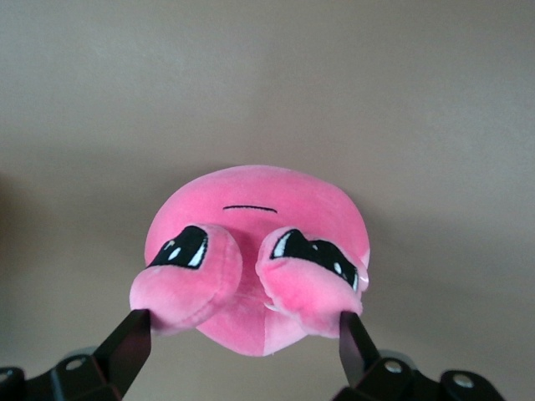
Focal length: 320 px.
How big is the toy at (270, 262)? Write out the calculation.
Actual size ~ 17.2 cm
Endpoints: (149, 232), (366, 287)
Size in pixels = sqrt((366 - 149)**2 + (287 - 232)**2) = 224 px
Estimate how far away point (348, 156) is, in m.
0.314
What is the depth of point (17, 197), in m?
0.354
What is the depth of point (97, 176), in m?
0.341
